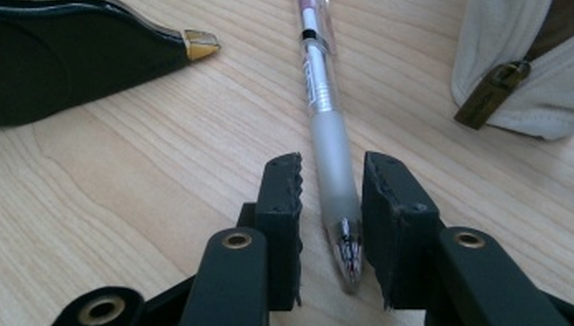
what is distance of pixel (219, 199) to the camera 11.8 centimeters
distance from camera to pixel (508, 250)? 10.2 centimeters
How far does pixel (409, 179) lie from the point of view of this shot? 7.9 centimeters
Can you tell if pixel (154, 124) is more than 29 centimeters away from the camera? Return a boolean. false
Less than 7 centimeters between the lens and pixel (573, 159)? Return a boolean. false
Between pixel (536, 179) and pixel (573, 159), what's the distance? 1.6 centimeters
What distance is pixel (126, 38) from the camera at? 13.0 centimeters
